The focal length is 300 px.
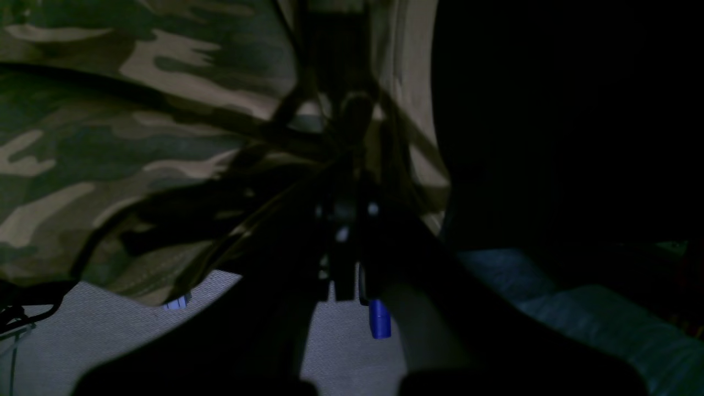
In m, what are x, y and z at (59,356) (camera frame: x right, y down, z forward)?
(-0.901, 0.487, 0.909)

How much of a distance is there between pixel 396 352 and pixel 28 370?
1197 millimetres

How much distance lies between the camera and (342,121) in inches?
6.16

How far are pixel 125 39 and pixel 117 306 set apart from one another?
1066 mm

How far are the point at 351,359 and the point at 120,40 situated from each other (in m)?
1.20

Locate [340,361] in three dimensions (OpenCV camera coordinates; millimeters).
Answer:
(-46, 600, 1107)

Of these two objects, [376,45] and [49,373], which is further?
[49,373]

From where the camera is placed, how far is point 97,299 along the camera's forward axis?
34.99 inches

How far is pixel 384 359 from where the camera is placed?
1.16m

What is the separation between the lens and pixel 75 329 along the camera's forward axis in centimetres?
89.7

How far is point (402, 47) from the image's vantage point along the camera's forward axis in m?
0.16

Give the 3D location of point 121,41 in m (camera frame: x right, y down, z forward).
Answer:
(-0.104, -0.071, 0.135)

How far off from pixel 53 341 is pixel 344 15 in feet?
4.19

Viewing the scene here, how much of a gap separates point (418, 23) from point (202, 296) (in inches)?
39.39

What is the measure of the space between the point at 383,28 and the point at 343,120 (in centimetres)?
5.1

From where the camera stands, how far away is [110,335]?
92.7 centimetres

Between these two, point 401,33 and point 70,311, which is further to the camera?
point 70,311

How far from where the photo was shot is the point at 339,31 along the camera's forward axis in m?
0.15

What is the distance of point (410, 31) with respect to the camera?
0.16m

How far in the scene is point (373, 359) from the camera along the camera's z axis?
114.4cm
